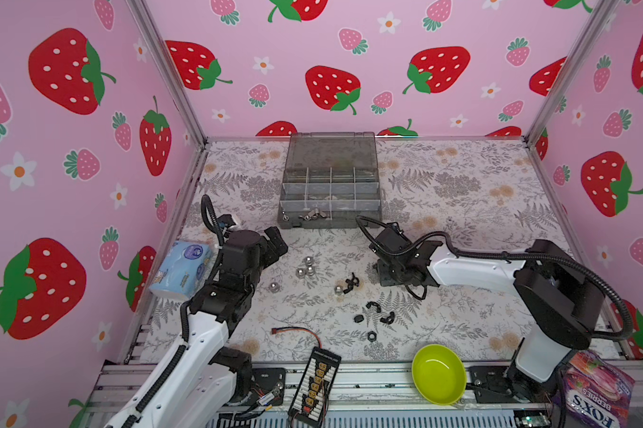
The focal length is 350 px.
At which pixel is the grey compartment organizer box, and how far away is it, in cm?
(333, 181), 112.1 cm
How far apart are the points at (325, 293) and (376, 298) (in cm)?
13.1
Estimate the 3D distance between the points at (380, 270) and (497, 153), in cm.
64.3
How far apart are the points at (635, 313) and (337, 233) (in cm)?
75.0
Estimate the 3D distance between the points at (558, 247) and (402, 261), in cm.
28.9
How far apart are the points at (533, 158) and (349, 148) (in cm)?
66.4
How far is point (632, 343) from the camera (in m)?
0.837
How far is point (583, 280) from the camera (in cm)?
48.7
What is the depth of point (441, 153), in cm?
120.3
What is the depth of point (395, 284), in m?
0.817
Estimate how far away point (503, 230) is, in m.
1.001
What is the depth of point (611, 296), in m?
0.404
